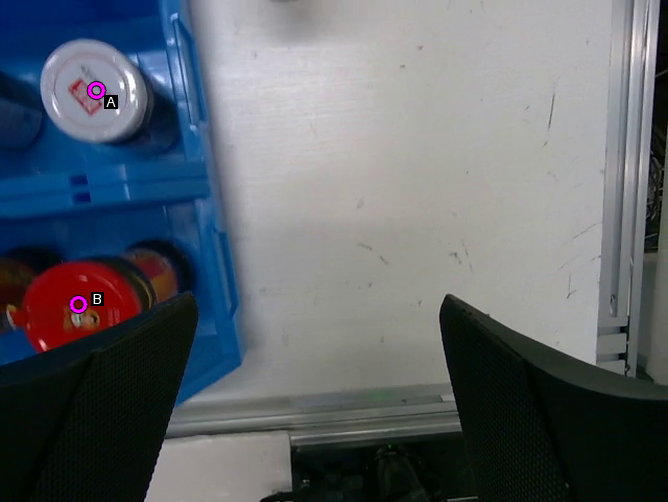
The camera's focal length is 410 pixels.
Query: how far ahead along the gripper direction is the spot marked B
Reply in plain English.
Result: About 4.4 centimetres.
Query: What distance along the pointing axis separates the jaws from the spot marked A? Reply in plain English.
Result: 15.8 centimetres from the fingertips.
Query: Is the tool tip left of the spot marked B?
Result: Nope
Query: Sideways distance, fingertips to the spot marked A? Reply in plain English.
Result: 14.3 centimetres to the left or so.
